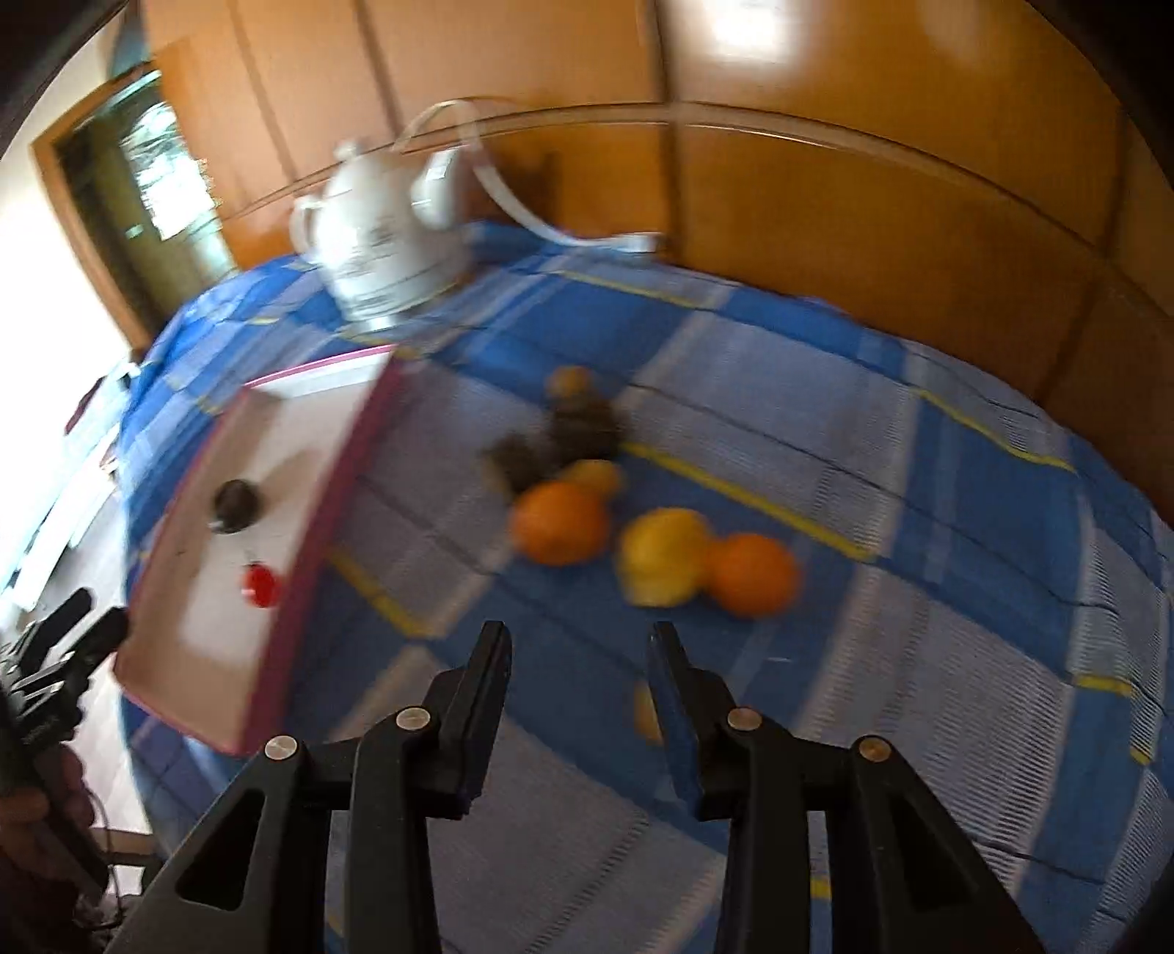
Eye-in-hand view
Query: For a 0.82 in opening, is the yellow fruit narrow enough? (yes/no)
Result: No.
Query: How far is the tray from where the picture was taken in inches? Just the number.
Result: 9.1
